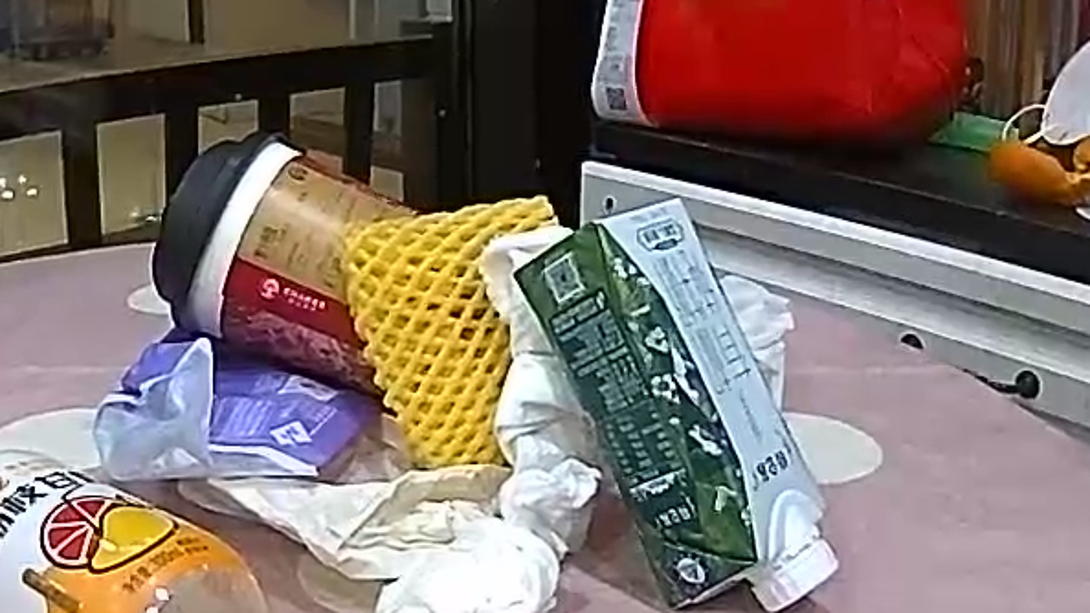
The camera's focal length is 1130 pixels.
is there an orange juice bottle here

Yes.

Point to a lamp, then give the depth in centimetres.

I can't tell, because I don't see any lamp.

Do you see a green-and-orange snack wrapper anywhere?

No.

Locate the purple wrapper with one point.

(246, 419)

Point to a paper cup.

(254, 268)

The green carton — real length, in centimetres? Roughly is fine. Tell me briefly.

Best guess, 13 cm.

